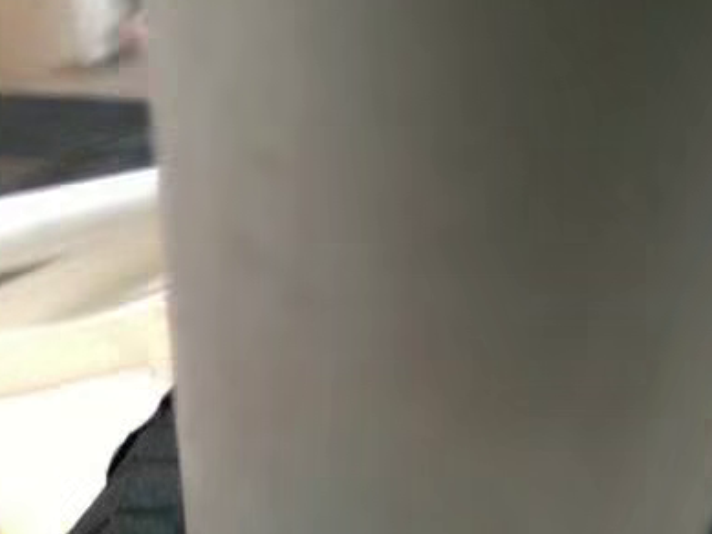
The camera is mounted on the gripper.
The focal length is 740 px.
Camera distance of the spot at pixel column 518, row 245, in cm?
4.5
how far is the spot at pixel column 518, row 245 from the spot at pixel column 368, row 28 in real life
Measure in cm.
1.5
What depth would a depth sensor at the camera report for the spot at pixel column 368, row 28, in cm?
4.1
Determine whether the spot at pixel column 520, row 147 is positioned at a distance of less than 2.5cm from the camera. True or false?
false
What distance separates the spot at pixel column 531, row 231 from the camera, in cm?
4.5
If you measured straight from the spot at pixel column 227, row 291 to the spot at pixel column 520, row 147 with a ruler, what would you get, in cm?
2.2
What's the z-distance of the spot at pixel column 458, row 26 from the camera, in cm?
4.0
